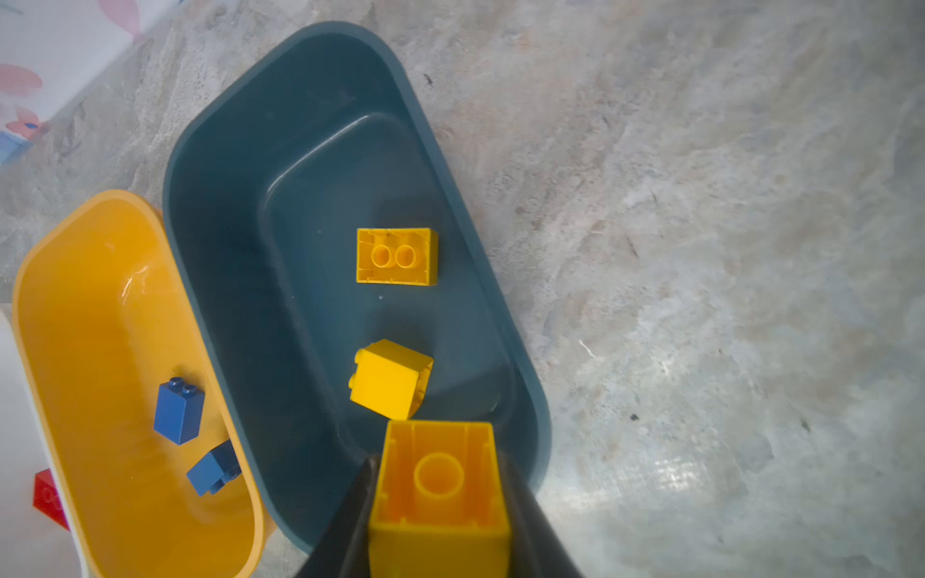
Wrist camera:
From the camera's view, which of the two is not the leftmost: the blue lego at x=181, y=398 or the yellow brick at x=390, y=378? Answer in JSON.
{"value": "the yellow brick"}
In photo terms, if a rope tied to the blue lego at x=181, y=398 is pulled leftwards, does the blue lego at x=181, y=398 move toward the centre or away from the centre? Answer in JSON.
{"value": "away from the centre"}
